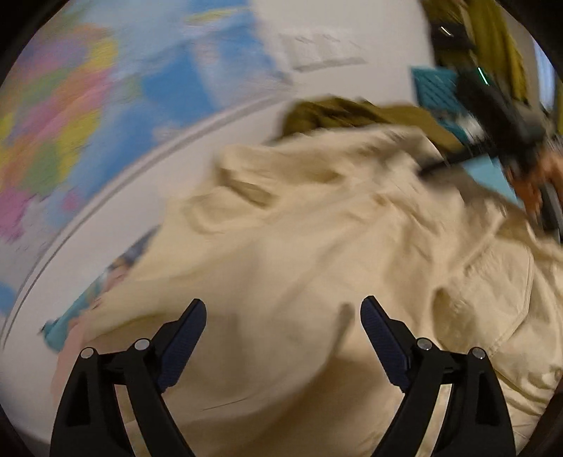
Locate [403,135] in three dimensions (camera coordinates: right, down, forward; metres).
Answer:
(0.191, -0.168, 0.269)

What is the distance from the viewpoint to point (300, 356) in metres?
0.14

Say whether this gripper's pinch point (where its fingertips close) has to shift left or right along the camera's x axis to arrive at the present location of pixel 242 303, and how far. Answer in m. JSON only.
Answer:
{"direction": "left", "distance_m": 0.031}

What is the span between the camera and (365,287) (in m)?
0.16

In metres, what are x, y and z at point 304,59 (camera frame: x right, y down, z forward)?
(0.046, -0.370, 0.318)

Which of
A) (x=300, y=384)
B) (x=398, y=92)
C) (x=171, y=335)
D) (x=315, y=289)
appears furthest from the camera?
(x=398, y=92)

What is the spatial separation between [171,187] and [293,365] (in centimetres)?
31.5

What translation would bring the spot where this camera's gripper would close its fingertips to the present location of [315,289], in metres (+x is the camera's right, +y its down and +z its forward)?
(0.026, 0.001, 0.031)

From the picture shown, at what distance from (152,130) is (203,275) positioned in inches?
9.38

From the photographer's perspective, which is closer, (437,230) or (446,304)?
(446,304)

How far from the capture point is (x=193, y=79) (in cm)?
24.3

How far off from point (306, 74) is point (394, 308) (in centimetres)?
43.9

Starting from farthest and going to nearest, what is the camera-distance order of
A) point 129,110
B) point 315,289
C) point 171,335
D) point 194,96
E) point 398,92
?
point 398,92 > point 194,96 > point 129,110 > point 315,289 > point 171,335

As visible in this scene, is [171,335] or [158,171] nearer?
[171,335]

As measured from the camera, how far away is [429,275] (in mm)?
161

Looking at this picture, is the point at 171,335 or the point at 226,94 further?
the point at 226,94

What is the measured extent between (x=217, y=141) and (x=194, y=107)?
74 mm

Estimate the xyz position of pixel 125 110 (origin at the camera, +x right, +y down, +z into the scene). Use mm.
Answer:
(-225, -191, 207)

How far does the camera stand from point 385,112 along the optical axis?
1.001ft

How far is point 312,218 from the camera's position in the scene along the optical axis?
0.21m

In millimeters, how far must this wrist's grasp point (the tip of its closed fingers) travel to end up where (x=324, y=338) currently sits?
45

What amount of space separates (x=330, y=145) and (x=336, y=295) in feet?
0.68

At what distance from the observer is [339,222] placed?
0.20m

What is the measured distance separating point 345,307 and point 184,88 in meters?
0.36

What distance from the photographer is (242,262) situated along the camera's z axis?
0.628 feet

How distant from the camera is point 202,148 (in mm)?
315

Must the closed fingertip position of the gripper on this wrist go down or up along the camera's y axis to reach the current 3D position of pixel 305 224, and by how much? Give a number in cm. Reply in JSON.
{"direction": "up", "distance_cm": 5.2}
